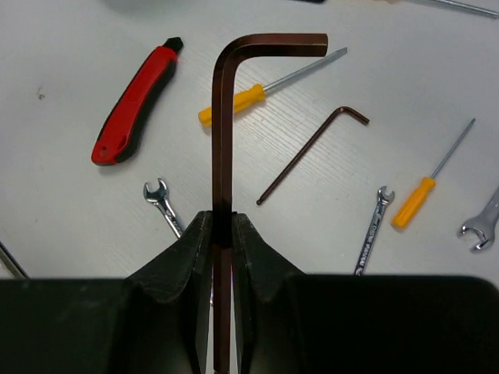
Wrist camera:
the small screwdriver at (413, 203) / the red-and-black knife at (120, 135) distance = 271 millimeters.
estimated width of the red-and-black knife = 32 millimeters.
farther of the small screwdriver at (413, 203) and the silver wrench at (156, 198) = The silver wrench.
